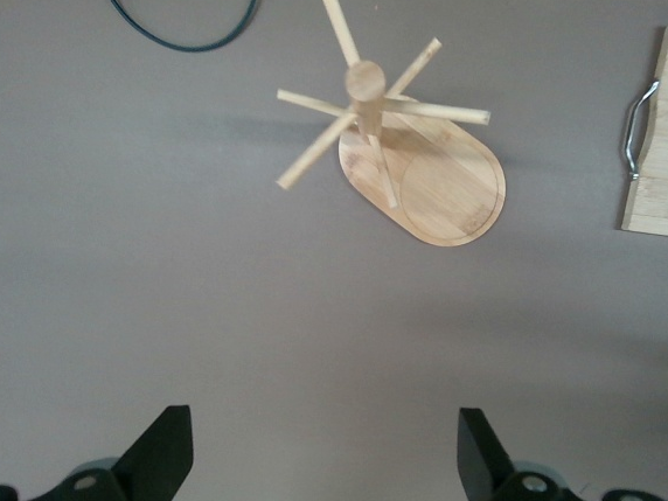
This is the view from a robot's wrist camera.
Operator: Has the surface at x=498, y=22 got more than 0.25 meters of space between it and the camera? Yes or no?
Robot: Yes.
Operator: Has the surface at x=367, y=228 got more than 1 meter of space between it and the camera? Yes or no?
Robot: No.
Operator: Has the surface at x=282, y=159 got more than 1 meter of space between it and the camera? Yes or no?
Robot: No.
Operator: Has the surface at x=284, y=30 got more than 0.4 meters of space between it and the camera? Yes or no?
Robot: Yes.
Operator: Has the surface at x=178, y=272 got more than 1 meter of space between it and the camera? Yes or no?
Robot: No.
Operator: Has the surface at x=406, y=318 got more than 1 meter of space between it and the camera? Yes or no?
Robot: No.
